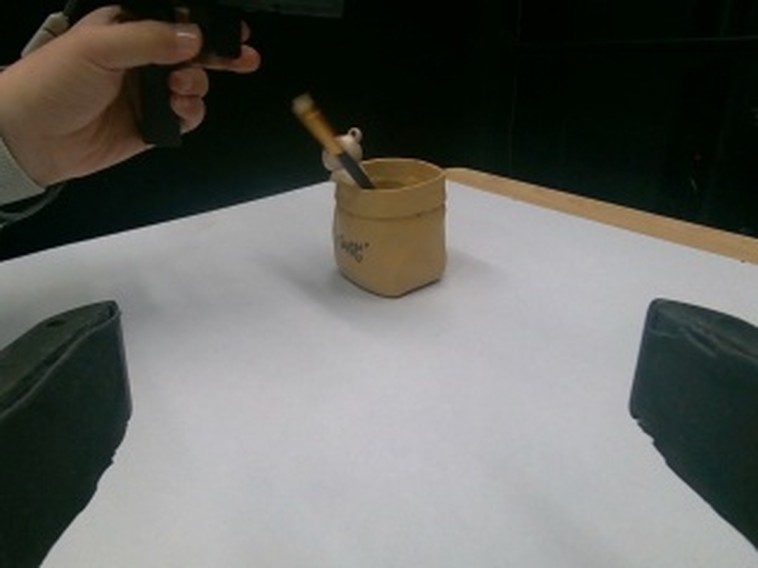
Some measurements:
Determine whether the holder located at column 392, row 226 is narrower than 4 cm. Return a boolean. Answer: False
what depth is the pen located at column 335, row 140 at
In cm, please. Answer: 34.3 cm
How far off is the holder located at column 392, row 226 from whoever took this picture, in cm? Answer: 33.0 cm
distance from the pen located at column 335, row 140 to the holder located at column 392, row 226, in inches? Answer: 2.7 in
